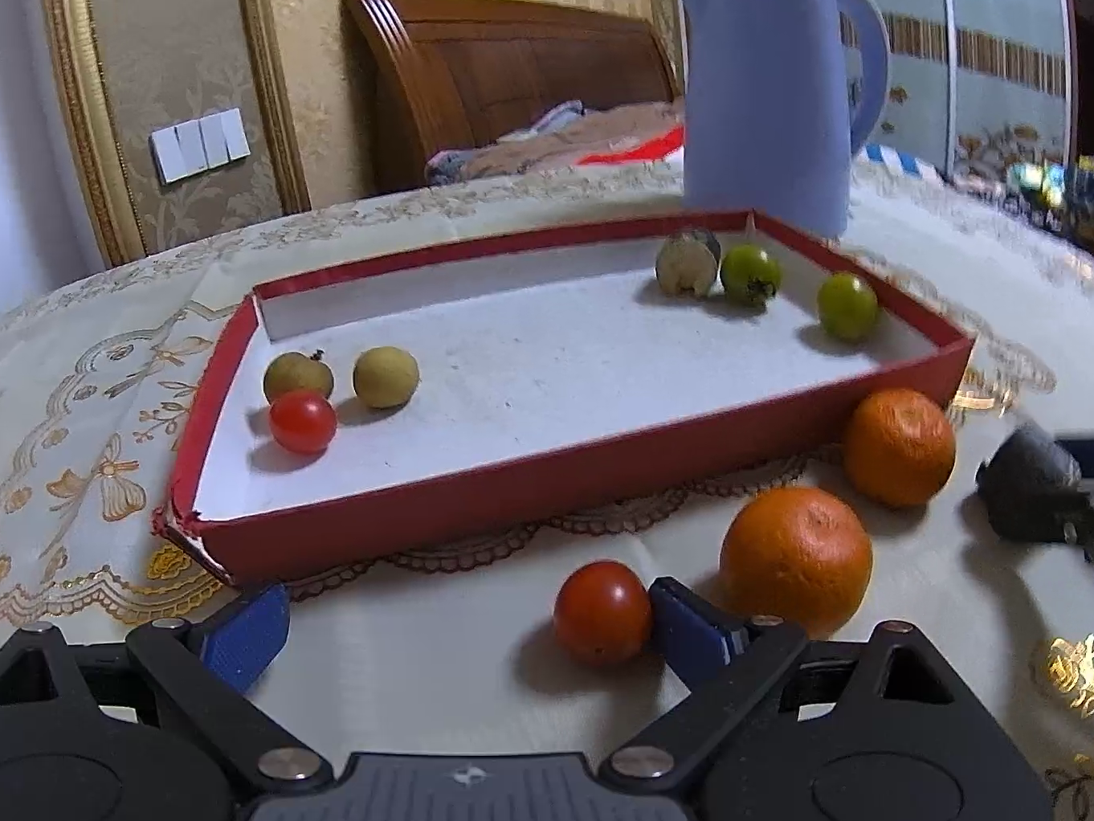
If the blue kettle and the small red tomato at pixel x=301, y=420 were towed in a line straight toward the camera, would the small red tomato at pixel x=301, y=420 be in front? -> yes
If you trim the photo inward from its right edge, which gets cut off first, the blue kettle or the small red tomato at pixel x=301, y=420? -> the blue kettle
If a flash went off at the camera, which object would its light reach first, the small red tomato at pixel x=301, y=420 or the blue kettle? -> the small red tomato
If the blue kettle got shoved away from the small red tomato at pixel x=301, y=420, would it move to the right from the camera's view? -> yes
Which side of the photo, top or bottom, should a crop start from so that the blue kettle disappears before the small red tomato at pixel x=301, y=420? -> top
